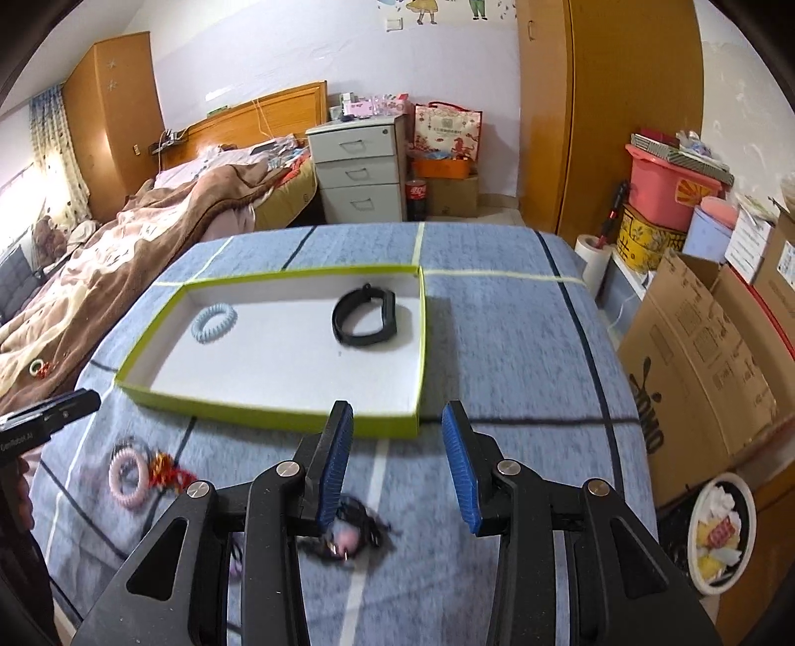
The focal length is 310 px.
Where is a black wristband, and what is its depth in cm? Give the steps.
Pixel: (343, 308)
Endpoints: (332, 316), (395, 313)
Span in the image = sqrt((395 - 332)^2 + (316 - 313)^2) = 63 px
True span ≈ 5.3 cm
Depth = focal length * true span / span in the image = 310 * 5.3 / 63 = 26.1 cm
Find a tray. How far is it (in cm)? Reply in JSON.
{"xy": [279, 368], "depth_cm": 23.2}
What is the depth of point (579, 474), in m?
0.150
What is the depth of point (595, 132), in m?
0.627
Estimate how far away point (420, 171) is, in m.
1.382
